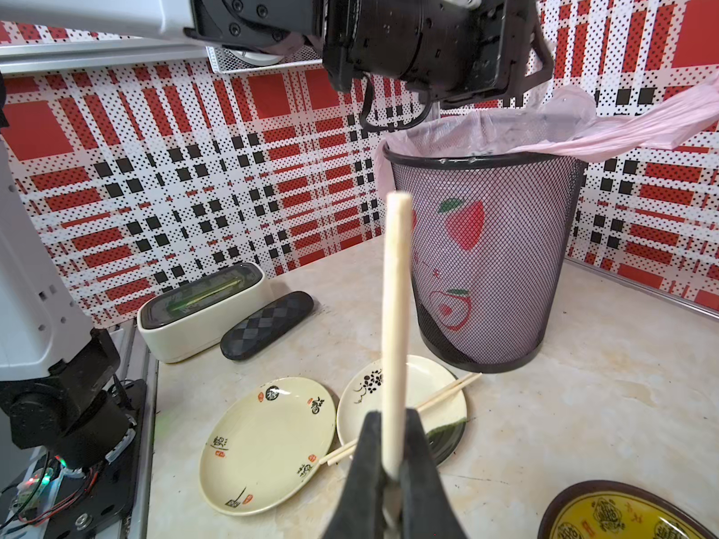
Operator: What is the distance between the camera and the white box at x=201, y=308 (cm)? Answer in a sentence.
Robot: The white box at x=201, y=308 sits 52.2 cm from the camera.
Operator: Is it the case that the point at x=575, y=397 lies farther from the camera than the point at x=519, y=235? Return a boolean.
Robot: true
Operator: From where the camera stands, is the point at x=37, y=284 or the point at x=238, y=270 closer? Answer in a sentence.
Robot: Of the point at x=37, y=284 and the point at x=238, y=270, the one in front from the camera's view is the point at x=37, y=284.
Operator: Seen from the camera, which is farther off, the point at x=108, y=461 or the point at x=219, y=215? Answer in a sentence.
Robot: Seen from the camera, of the point at x=108, y=461 and the point at x=219, y=215 the further one is the point at x=219, y=215.
